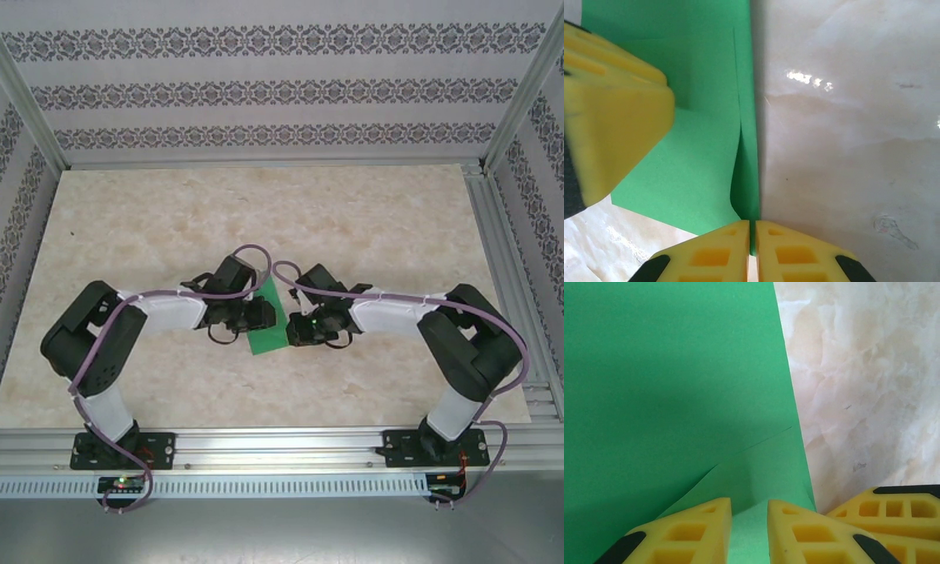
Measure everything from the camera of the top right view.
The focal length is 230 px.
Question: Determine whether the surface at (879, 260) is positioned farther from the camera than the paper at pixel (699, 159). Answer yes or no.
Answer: no

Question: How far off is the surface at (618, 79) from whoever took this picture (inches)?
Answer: The camera is 2.6 inches from the surface at (618, 79).

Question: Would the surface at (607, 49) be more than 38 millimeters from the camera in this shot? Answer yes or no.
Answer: yes

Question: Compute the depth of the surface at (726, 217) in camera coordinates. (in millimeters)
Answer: Looks like 96 millimeters.

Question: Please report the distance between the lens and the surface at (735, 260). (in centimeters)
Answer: About 6.1 centimeters from the camera.

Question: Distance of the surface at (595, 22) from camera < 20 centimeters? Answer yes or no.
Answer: yes

